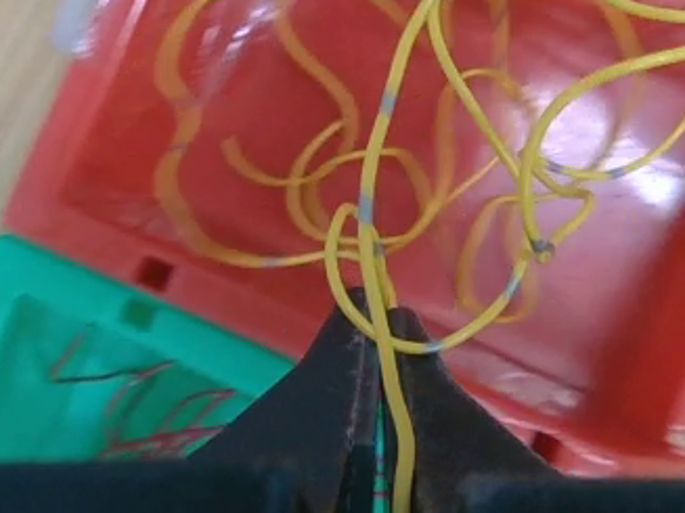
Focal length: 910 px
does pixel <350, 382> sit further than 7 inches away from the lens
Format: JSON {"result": false}
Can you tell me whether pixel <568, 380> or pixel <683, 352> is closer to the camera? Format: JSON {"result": "pixel <683, 352>"}
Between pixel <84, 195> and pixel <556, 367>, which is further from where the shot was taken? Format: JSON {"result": "pixel <556, 367>"}
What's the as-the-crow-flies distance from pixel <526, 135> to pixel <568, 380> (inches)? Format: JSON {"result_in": 2.9}
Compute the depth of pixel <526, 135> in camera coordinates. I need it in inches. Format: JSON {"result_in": 10.2}
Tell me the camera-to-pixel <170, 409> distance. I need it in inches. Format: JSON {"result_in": 10.5}
